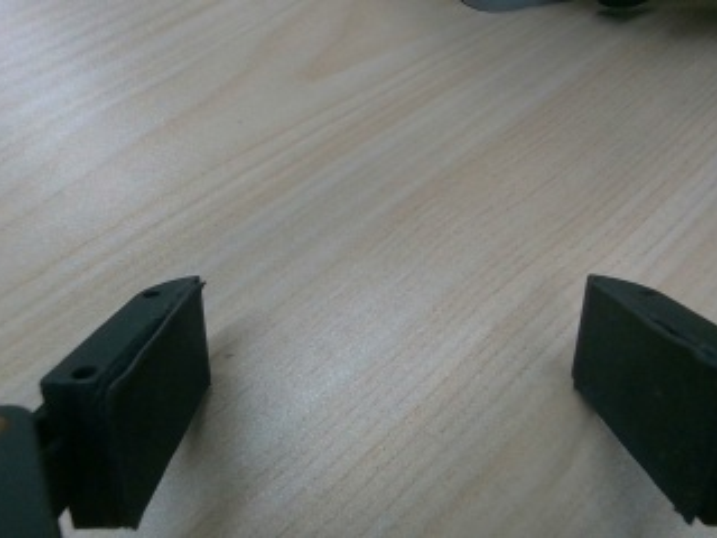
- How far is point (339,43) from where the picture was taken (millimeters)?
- 159 millimeters
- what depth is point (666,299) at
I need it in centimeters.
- 8 centimeters
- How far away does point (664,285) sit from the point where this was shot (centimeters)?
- 12 centimeters
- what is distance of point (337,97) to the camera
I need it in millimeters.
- 147 millimeters
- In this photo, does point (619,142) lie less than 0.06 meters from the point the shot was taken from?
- no
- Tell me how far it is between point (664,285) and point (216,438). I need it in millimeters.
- 109 millimeters
